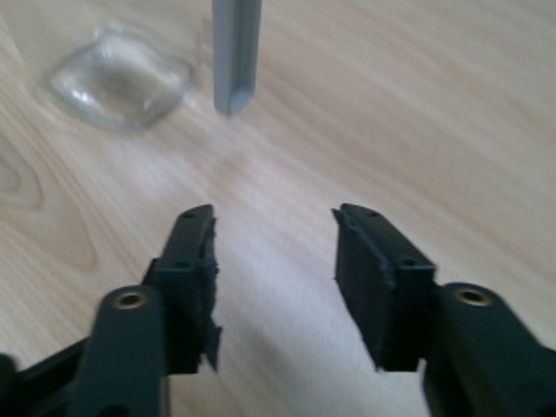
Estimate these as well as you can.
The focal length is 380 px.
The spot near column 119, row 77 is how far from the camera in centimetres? Around 19.0 cm
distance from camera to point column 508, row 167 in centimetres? Around 20.8 cm
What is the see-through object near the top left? It looks like a clear glass or plastic container.
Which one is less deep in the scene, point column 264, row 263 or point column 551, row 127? Point column 264, row 263
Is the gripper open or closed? It's open.
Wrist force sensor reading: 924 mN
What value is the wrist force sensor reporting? The wrist force sensor is reporting 924 mN.
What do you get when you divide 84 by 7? Dividing 84 by 7 gives 12.
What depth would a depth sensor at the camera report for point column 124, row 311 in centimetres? Around 6.3 cm
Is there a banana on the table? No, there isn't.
